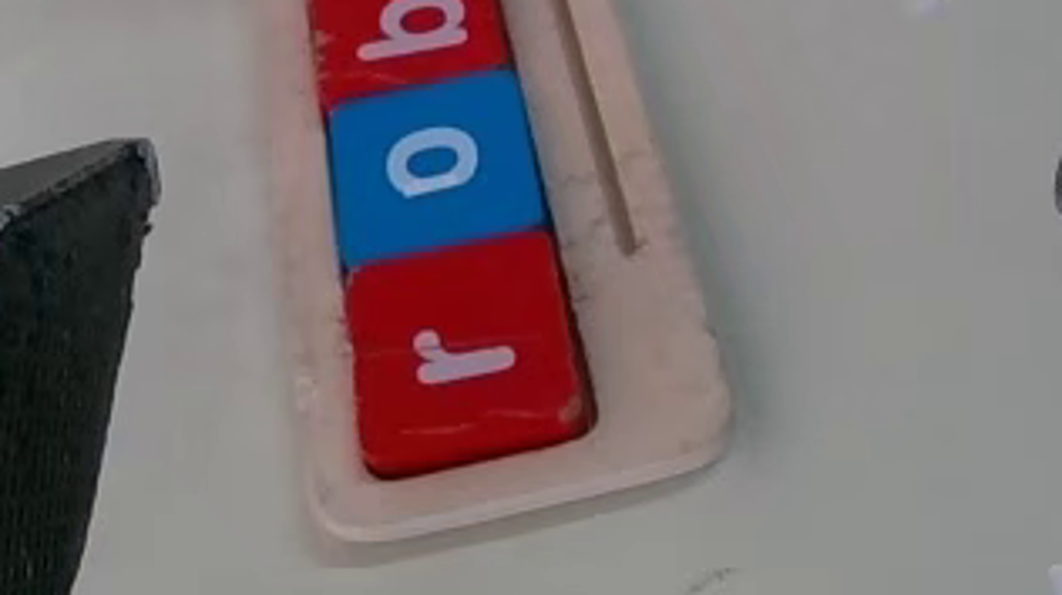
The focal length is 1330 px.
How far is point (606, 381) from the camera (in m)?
0.176
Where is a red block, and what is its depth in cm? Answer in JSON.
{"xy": [468, 371], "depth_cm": 17.5}
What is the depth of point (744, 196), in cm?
19.5
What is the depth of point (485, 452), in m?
0.171
